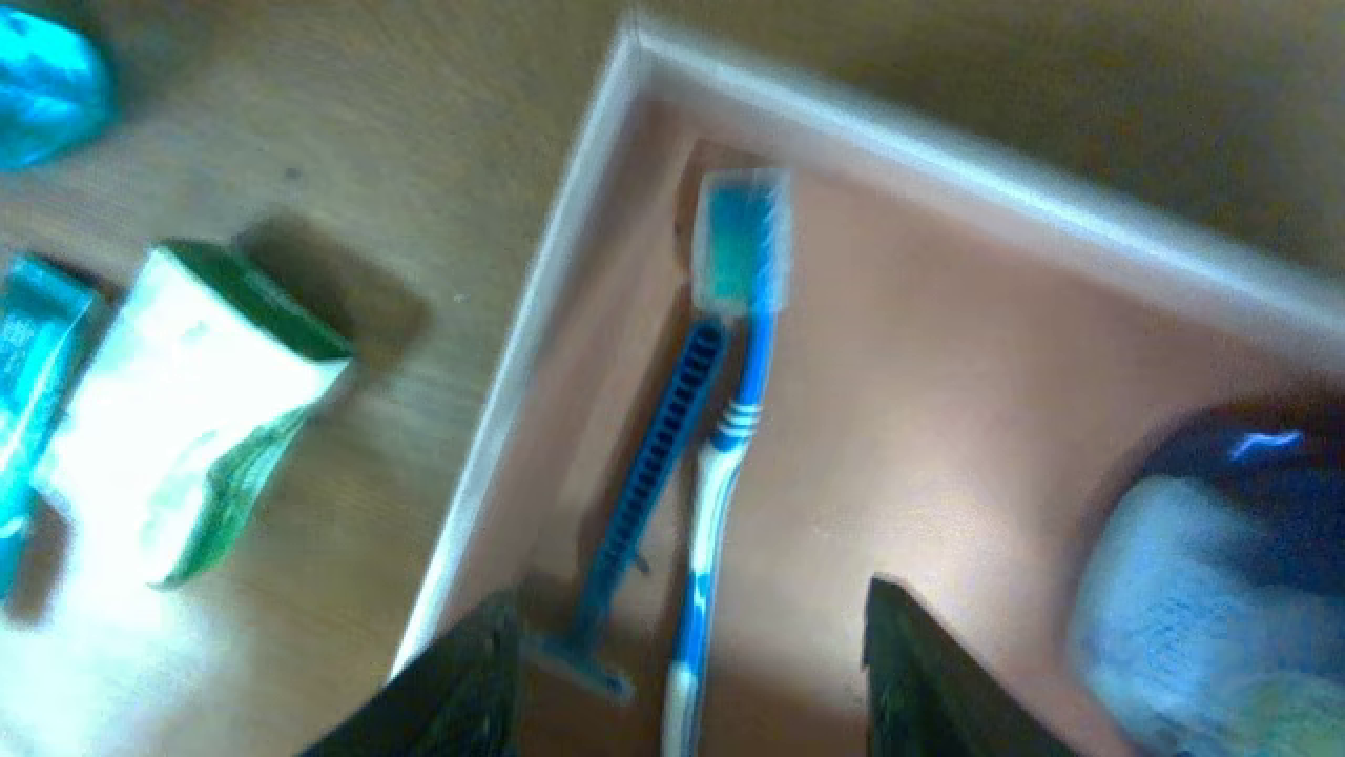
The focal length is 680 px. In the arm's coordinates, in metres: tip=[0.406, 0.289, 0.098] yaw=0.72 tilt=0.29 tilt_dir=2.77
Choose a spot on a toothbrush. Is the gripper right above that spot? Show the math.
Toothbrush: pixel (745, 196)
Spot straight below the gripper: (717, 434)
Error right in the image ≈ 0.006 m
Error up in the image ≈ 0.066 m
Image right, in the arm's axes = (cos(yaw), sin(yaw)) = (cos(0.72), sin(0.72)) = (0.752, 0.659)
Image up, in the arm's axes = (-sin(yaw), cos(yaw)) = (-0.659, 0.752)
Move = error right × image right + error up × image up = 0.006 × (0.752, 0.659) + 0.066 × (-0.659, 0.752) = (-0.039, 0.054) m
New position = tip + move = (0.406, 0.289) + (-0.039, 0.054) = (0.367, 0.343) m
Length of the move = √((-0.039)² + 0.054²) = 0.067 m
Lined up (within 0.02 m)? 0.067 ≥ 0.02, so no
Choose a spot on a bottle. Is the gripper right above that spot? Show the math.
Bottle: pixel (53, 64)
Spot straight below the gripper: (717, 434)
Error right in the image ≈ -0.186 m
Error up in the image ≈ 0.103 m
Image right, in the arm's axes = (cos(yaw), sin(yaw)) = (cos(0.72), sin(0.72)) = (0.752, 0.659)
Image up, in the arm's axes = (-sin(yaw), cos(yaw)) = (-0.659, 0.752)
Move = error right × image right + error up × image up = -0.186 × (0.752, 0.659) + 0.103 × (-0.659, 0.752) = (-0.208, -0.045) m
New position = tip + move = (0.406, 0.289) + (-0.208, -0.045) = (0.198, 0.244) m
Length of the move = √((-0.208)² + (-0.045)²) = 0.213 m
Lined up (within 0.02 m)? 0.213 ≥ 0.02, so no
